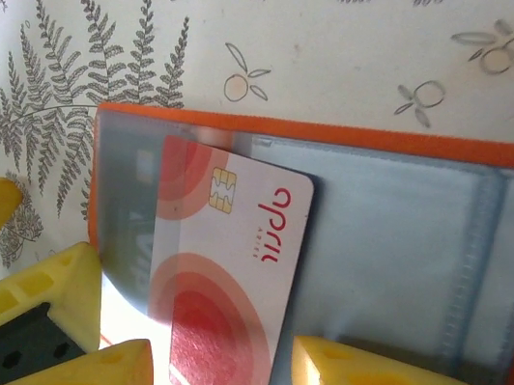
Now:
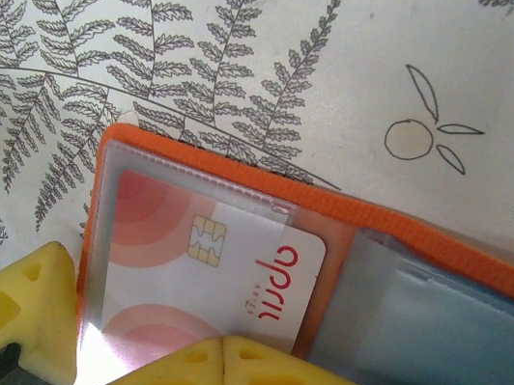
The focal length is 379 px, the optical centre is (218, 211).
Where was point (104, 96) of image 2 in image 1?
[86, 112]
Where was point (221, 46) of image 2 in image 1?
[138, 63]
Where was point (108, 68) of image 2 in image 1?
[87, 94]
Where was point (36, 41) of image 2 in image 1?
[51, 89]
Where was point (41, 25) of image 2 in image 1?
[53, 79]
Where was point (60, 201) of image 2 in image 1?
[69, 191]
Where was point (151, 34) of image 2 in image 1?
[105, 67]
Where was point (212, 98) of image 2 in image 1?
[138, 96]
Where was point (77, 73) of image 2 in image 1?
[72, 102]
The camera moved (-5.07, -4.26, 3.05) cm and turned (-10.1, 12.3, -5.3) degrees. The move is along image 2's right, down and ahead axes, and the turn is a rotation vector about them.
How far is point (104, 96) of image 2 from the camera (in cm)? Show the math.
Same point in image 1: (86, 112)
Lens distortion: small
With the camera's turn undone = (86, 112) rotated by (10.1, -12.3, 5.3) degrees = (-13, 2)
Disparity in x = -13 − 104 = -117 px
Pixels from centre = -13 − 218 = -231 px
Depth = (focal length × move right − pixels from centre × move ahead) / disparity = (379 × (-5.07) − (-231) × 3.05) / (-117) = (-1921.53 − (-704.55)) / (-117) = -1216.98 / (-117) = 10.4 cm
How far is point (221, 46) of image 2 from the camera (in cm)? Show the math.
Same point in image 1: (138, 63)
Lens distortion: small
With the camera's turn undone = (138, 63) rotated by (10.1, -12.3, 5.3) degrees = (55, -48)
Disparity in x = 55 − 221 = -166 px
Pixels from centre = 55 − 218 = -163 px
Depth = (focal length × move right − pixels from centre × move ahead) / disparity = (379 × (-5.07) − (-163) × 3.05) / (-166) = (-1921.53 − (-497.15)) / (-166) = -1424.38 / (-166) = 8.6 cm
